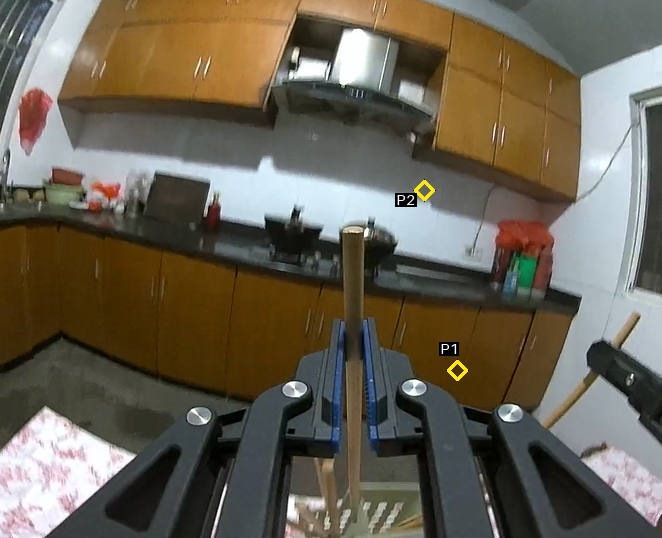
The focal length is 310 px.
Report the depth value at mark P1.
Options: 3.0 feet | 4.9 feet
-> 4.9 feet
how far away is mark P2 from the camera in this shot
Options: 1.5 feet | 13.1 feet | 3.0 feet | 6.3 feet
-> 6.3 feet
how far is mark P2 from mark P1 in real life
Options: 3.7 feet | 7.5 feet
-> 3.7 feet
